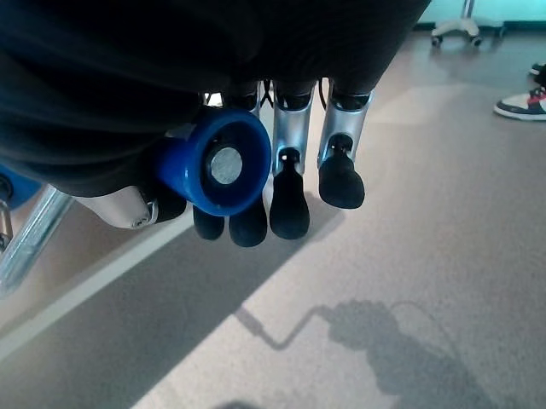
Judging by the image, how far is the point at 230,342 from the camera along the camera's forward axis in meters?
0.485

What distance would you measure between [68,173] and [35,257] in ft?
0.596

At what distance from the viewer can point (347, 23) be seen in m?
0.066

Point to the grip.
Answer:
(223, 164)

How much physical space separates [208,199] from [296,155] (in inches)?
2.67

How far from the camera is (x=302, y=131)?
133 millimetres

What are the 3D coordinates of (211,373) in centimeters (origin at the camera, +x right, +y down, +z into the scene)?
(-8.4, 26.6, 45.8)

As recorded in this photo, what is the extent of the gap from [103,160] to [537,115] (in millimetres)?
1213

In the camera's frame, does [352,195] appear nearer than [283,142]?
Yes

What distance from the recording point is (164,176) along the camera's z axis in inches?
3.24

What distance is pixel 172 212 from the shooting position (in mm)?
97

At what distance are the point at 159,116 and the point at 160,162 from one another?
2.6 centimetres

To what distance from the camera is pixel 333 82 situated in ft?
0.320

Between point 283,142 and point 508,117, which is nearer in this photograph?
point 283,142

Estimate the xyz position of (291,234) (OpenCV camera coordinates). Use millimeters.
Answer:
(12, 7, 106)

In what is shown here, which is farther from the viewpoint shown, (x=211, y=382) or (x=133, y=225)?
(x=211, y=382)

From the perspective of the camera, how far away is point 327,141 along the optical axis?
0.427 feet

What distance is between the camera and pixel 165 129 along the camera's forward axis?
2.50 inches
